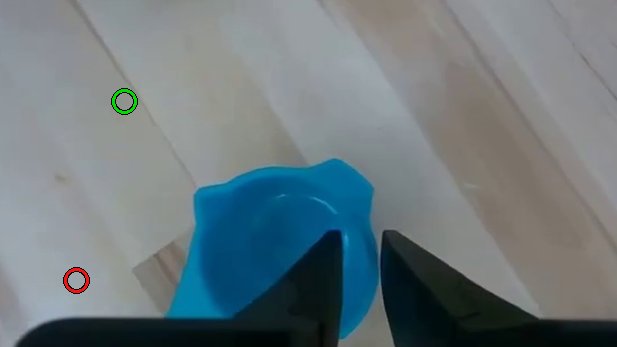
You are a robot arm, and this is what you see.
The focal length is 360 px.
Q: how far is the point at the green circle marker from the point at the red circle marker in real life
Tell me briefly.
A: They're about 7.7 cm apart.
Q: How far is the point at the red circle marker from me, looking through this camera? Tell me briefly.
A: I'd say 15.5 cm.
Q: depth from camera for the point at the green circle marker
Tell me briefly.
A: The camera is 15.1 cm from the point at the green circle marker.
